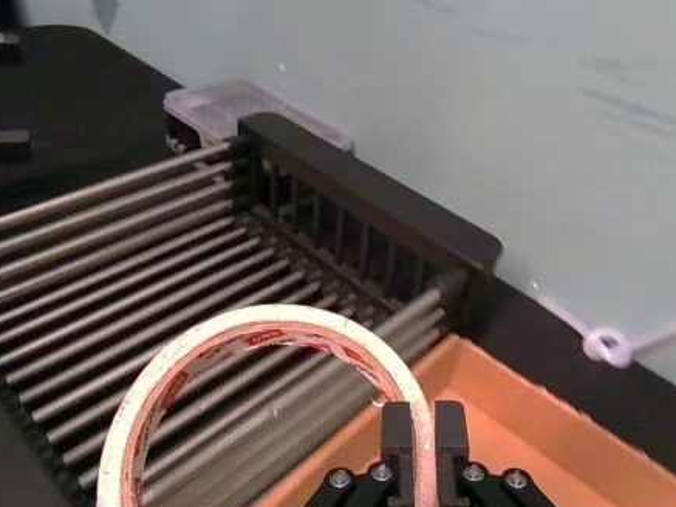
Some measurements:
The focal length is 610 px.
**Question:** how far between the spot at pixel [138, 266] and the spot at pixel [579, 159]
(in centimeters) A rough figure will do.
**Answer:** ~30 centimeters

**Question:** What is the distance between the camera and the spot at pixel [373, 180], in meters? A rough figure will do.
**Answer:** ~0.38 meters

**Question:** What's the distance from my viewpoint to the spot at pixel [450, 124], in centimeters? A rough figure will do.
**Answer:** ~42 centimeters

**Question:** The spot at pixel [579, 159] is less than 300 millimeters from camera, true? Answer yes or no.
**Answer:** no

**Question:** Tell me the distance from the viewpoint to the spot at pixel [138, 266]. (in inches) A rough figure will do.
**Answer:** ~17 inches

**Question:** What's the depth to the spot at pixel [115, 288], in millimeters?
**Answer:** ~401 millimeters

